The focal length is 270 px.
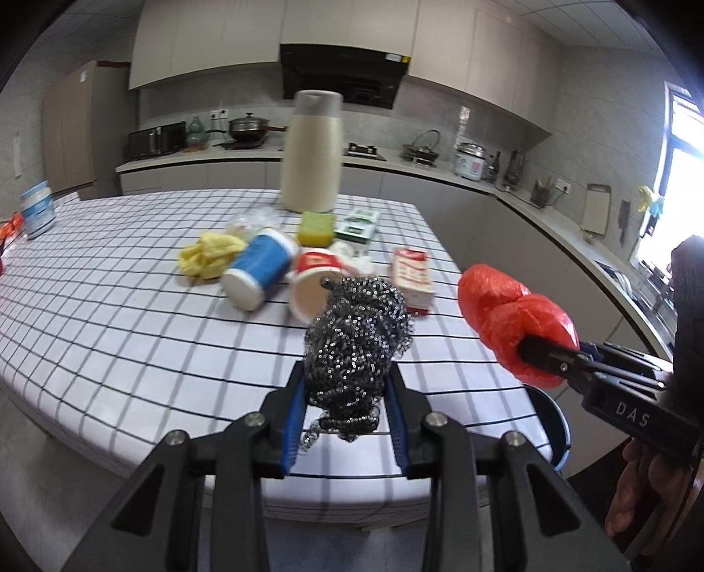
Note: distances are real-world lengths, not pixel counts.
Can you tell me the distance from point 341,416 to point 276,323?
195 mm

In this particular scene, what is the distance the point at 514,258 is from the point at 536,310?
66.83 inches

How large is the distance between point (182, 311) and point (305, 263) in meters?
0.155

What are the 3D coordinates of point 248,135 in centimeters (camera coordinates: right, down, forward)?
(-69.6, -120.2, 160.5)

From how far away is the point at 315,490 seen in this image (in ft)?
0.500

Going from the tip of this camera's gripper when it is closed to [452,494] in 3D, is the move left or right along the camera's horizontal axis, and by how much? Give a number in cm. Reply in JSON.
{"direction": "right", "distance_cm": 2.5}

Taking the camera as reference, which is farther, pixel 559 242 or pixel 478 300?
pixel 559 242

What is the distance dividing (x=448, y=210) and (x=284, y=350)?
6.120 feet

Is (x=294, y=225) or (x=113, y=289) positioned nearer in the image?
(x=113, y=289)

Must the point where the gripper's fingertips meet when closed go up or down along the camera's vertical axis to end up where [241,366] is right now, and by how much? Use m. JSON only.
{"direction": "down", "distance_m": 0.026}

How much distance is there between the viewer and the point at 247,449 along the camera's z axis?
63mm

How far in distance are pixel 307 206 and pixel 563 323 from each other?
0.495 meters

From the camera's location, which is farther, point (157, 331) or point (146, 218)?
point (146, 218)

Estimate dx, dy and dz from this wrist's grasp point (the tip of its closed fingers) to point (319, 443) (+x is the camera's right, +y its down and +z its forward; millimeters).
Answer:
(-18, 74, 52)

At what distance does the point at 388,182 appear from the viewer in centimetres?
165.5

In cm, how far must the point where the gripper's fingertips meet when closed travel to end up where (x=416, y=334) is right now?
18.0

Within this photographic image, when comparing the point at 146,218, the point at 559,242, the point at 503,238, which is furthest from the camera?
the point at 503,238

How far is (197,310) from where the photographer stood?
276mm

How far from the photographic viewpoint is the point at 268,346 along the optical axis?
252 mm

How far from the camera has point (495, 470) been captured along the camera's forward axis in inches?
2.37

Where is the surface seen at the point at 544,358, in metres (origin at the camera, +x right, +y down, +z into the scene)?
(0.114, 0.033, 0.119)

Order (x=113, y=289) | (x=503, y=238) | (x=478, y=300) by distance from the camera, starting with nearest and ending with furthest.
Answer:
(x=478, y=300) → (x=113, y=289) → (x=503, y=238)

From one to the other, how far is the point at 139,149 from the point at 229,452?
2459mm

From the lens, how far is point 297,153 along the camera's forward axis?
0.462m

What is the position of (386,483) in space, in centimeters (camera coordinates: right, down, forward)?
(3.1, 13.4, 16.1)

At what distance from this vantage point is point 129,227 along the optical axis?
1.396ft

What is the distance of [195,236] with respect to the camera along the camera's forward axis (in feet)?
1.355
